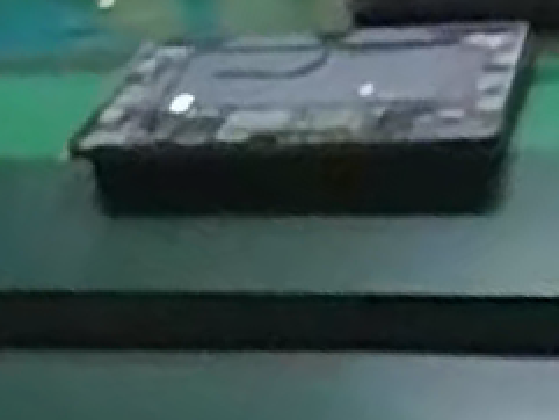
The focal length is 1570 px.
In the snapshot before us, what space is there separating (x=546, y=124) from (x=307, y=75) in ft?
0.515

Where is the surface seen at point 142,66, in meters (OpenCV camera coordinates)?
(-0.088, -0.092, 1.014)

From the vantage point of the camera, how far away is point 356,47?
991 millimetres

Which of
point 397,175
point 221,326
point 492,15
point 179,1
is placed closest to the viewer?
point 221,326

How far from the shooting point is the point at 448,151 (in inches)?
34.19

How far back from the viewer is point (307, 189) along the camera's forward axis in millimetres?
925

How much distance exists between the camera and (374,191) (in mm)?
912

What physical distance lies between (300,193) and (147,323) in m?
0.159

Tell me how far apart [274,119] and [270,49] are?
106 millimetres

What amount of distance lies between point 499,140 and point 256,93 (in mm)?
169

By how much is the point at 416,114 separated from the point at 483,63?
2.96 inches

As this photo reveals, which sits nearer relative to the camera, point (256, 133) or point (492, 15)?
point (256, 133)

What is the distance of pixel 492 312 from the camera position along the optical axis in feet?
2.440

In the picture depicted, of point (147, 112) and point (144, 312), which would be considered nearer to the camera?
point (144, 312)

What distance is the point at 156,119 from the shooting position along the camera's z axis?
944 mm

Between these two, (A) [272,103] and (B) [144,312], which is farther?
(A) [272,103]

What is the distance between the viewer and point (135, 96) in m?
0.980

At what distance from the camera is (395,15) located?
1034 mm

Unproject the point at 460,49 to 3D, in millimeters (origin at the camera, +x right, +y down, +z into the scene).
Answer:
(111, -98, 966)

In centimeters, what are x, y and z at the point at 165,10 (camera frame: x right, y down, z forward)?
(-9.6, -16.8, 133.9)

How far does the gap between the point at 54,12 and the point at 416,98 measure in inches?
21.38

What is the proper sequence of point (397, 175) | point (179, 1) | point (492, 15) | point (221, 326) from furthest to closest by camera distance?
point (179, 1), point (492, 15), point (397, 175), point (221, 326)

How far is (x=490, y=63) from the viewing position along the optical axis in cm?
94.2
